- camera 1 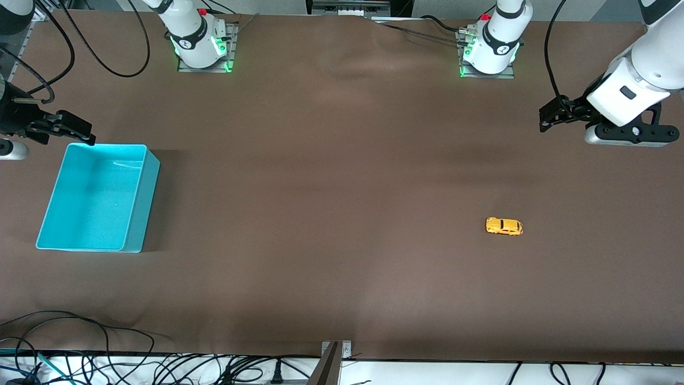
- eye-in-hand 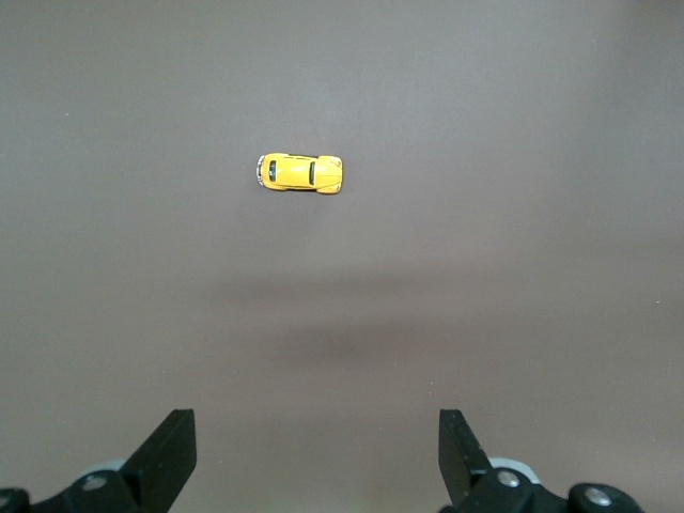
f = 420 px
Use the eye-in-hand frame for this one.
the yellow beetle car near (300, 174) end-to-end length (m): 0.109
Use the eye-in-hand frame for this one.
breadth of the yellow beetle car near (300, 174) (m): 0.041
